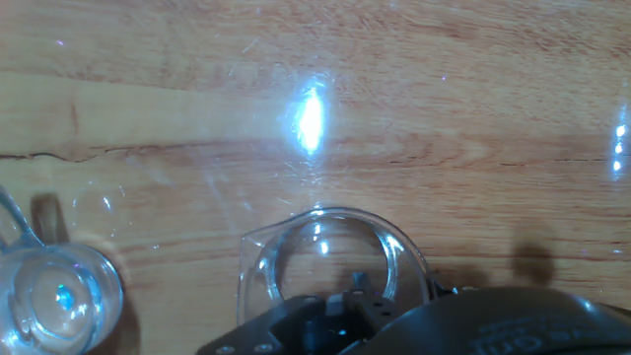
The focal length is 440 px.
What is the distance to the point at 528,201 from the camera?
29.8cm

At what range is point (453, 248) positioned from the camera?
0.976 ft

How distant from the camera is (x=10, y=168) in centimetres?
30.1

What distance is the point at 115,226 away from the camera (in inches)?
11.79

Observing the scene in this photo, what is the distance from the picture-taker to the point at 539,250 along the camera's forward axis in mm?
297

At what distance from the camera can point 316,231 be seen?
0.978 ft

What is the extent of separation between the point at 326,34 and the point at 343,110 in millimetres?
53

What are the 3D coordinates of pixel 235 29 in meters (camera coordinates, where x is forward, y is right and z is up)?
(0.303, -0.059, 0.102)

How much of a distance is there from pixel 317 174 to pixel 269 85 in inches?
2.69

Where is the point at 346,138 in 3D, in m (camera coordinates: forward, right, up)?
(0.300, 0.017, 0.028)

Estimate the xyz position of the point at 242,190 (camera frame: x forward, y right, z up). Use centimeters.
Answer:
(30.0, -5.4, -0.8)

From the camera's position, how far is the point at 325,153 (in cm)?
30.0

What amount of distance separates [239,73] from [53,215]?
15.6cm

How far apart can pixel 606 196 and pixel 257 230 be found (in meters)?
0.233

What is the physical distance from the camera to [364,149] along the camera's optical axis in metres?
0.300

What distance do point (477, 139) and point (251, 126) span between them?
0.152 meters

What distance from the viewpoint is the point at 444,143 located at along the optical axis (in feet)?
0.983

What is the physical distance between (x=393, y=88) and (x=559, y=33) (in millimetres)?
117
